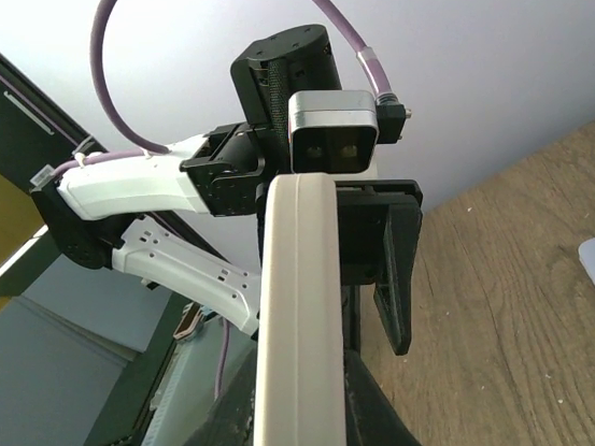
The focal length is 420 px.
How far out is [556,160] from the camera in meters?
0.58

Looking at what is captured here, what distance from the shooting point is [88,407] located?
3.20 m

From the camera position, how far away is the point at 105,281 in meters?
3.49

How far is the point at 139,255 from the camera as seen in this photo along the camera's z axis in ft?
1.64

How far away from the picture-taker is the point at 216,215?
0.37m

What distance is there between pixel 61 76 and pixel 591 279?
0.82 m

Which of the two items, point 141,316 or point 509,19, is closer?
point 509,19

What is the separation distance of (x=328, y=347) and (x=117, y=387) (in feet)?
12.47

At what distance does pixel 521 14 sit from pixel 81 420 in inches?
143.77

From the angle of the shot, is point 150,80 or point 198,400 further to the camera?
point 198,400

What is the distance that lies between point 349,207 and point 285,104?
0.09 meters

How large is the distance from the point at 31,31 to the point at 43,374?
3.17 m

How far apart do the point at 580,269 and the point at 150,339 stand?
3.64m

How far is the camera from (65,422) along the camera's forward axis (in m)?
3.05

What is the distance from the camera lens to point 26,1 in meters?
0.65

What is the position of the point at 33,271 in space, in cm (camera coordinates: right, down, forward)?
(-58.0, 10.6, 92.3)

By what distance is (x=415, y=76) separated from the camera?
65.0cm

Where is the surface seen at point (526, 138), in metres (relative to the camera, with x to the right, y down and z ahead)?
(0.379, -0.141, 0.685)

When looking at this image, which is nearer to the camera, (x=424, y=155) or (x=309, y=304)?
(x=309, y=304)

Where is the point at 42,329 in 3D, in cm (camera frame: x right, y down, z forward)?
(-196.8, 82.2, 323.2)

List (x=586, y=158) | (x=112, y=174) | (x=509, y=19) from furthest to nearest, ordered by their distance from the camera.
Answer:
(x=509, y=19) > (x=586, y=158) > (x=112, y=174)

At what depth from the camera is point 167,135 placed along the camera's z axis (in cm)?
76.1

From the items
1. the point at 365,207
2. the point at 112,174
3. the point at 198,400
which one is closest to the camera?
the point at 365,207
